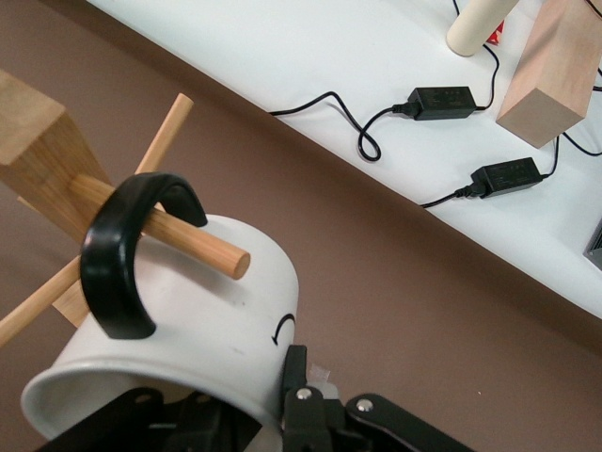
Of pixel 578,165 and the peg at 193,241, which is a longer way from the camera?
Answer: Looks like pixel 578,165.
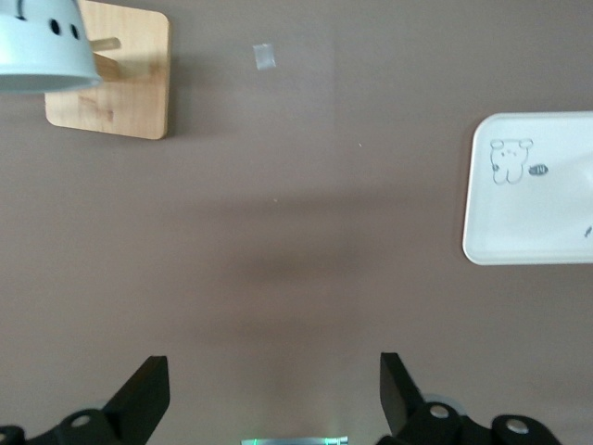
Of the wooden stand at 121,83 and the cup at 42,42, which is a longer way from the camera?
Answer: Looks like the wooden stand.
